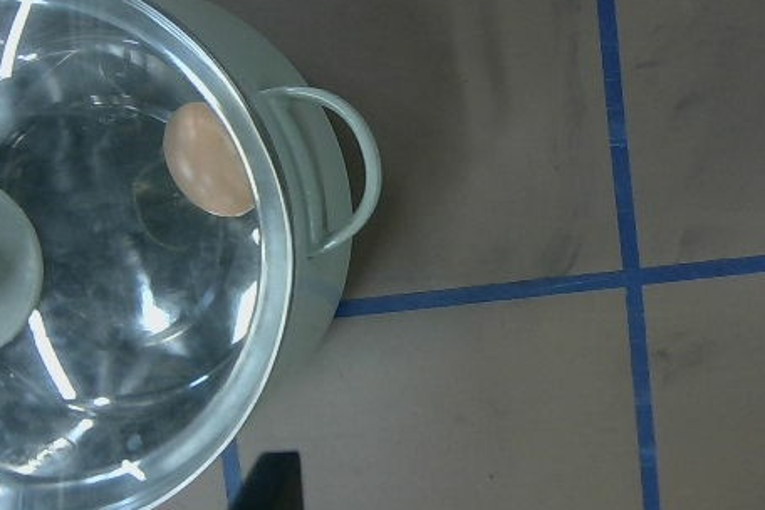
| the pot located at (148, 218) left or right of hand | left |
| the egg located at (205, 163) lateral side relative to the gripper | left |
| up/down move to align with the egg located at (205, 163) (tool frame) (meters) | 0.05 up |
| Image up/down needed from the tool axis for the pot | up |
